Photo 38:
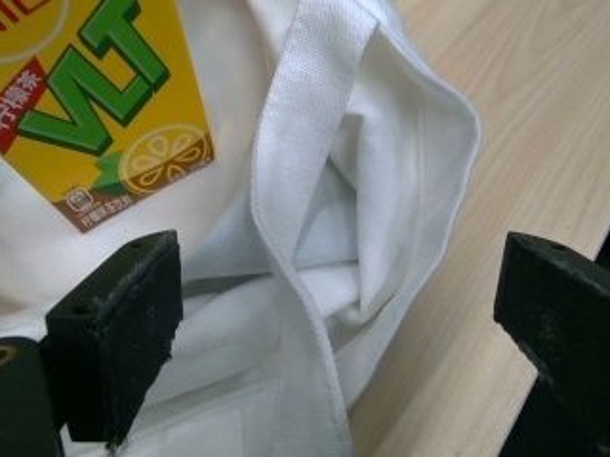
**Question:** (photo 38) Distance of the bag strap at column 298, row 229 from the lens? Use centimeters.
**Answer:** The camera is 13.1cm from the bag strap at column 298, row 229.

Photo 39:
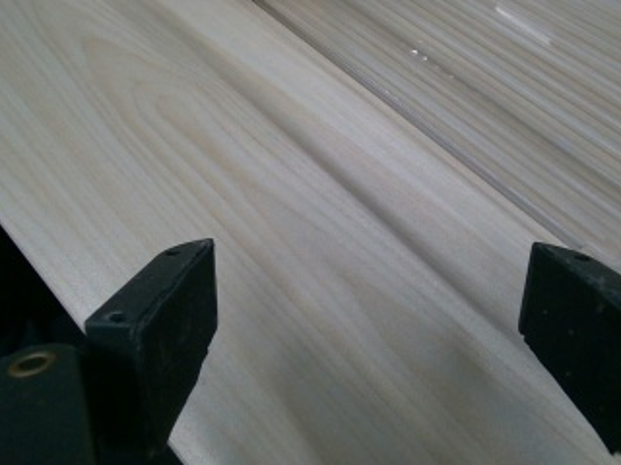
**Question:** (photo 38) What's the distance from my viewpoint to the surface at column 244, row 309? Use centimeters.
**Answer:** Somewhere near 12.9cm.

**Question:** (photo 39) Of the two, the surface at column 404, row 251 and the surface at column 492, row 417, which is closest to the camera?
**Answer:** The surface at column 492, row 417 is the nearer one.

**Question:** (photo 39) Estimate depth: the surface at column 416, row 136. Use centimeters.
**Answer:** That's 15.4cm.

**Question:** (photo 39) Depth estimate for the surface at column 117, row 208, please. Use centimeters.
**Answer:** Around 15.1cm.

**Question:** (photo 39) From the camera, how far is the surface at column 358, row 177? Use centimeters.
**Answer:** Roughly 14.8cm.

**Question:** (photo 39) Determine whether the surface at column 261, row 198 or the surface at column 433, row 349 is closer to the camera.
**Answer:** That's the surface at column 433, row 349.

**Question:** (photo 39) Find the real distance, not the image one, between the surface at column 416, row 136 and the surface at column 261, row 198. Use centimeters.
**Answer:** About 6.1cm apart.

